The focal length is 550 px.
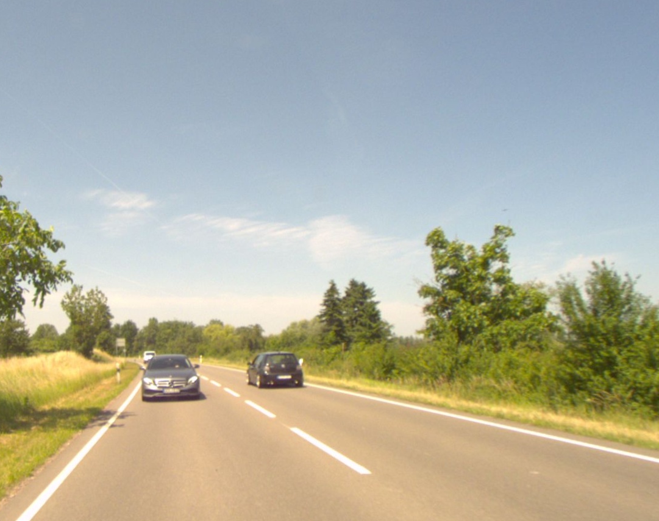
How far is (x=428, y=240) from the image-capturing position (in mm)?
22934

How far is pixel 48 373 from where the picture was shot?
20.9 meters

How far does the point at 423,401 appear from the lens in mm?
16615

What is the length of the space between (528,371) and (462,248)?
7.43 metres

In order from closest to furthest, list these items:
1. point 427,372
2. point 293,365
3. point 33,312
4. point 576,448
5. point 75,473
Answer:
1. point 75,473
2. point 576,448
3. point 33,312
4. point 293,365
5. point 427,372

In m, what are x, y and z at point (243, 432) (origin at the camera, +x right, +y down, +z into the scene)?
(-1.66, 3.34, 10.54)

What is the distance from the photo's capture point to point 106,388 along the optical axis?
79.0 feet

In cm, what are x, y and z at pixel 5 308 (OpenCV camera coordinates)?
(-727, 93, 1123)

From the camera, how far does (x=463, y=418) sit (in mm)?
12705

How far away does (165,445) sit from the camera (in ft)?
29.9

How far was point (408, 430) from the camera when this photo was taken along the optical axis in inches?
433

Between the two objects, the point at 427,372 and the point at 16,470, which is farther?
the point at 427,372

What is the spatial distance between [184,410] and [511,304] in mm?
12885

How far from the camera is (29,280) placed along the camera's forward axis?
1144cm

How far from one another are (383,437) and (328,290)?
7193 cm

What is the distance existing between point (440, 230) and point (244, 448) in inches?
622

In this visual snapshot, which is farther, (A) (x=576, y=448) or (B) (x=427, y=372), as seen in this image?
(B) (x=427, y=372)

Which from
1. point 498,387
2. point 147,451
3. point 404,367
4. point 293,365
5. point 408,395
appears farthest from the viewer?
point 404,367

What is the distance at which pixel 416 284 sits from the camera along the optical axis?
76.5ft

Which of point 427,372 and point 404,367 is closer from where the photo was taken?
point 427,372

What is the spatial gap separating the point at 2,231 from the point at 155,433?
5204 millimetres

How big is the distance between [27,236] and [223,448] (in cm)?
651

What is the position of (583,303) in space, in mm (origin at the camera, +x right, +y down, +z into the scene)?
(5059, 1047, 13679)
